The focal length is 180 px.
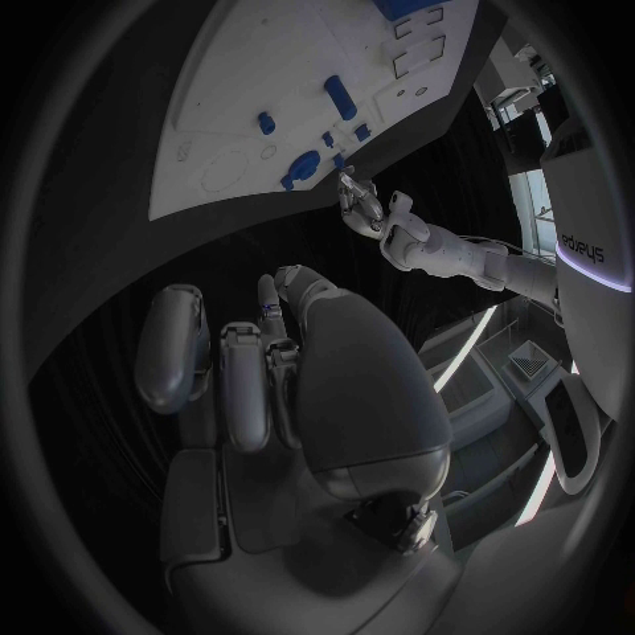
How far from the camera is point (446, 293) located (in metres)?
1.298

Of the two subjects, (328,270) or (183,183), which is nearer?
(183,183)

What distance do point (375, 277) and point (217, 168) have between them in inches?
38.46

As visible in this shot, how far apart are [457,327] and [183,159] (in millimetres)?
3738

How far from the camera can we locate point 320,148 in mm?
253

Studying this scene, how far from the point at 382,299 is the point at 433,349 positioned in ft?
7.699

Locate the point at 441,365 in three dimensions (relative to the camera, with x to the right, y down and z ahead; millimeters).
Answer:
(2164, 667, 2511)

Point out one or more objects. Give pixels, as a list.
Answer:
- board (253,93)

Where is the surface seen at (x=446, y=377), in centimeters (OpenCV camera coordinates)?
(172.4, 63.4, 187.2)

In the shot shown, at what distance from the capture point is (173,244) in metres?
0.223

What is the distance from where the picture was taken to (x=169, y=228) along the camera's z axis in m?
0.186

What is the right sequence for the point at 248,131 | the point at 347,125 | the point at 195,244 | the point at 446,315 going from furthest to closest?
the point at 446,315, the point at 195,244, the point at 347,125, the point at 248,131

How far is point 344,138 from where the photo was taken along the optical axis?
0.834 ft

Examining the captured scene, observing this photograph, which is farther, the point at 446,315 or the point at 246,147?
the point at 446,315

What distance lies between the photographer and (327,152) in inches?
11.02

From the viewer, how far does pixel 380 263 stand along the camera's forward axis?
3.202ft

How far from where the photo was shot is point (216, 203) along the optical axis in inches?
8.91

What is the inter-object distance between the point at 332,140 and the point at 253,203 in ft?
0.560
